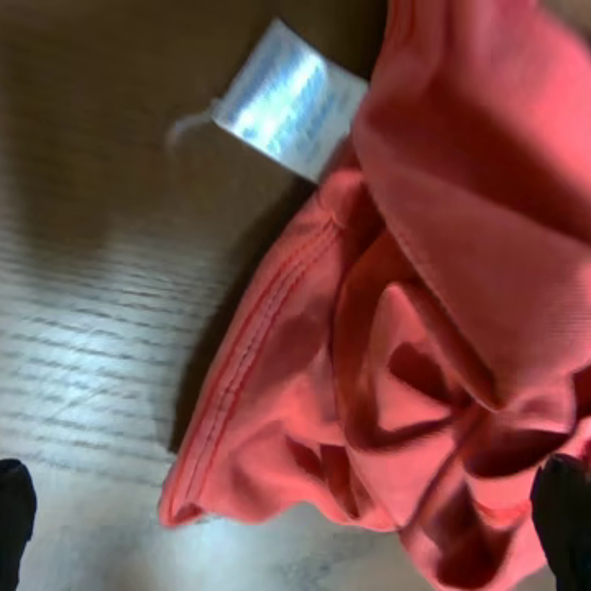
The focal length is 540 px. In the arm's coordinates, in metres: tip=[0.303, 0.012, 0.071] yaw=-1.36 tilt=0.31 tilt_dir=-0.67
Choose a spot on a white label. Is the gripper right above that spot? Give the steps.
White label: at (293, 97)
Going straight down, the gripper lands at: (226, 346)
Error right in the picture ≈ 0.022 m
Error up in the picture ≈ 0.073 m
Picture right, in the arm's axes = (cos(yaw), sin(yaw)) = (cos(-1.36), sin(-1.36)) = (0.209, -0.978)
Picture up, in the arm's axes = (-sin(yaw), cos(yaw)) = (0.978, 0.209)
Move = error right · picture right + error up · picture up = 0.022 · (0.209, -0.978) + 0.073 · (0.978, 0.209) = (0.076, -0.006) m
Goal = tip + move = (0.303, 0.012) + (0.076, -0.006) = (0.379, 0.006) m
Length of the move = √(0.076² + (-0.006)²) = 0.076 m
Lined up (within 0.02 m)? 0.076 ≥ 0.02, so no
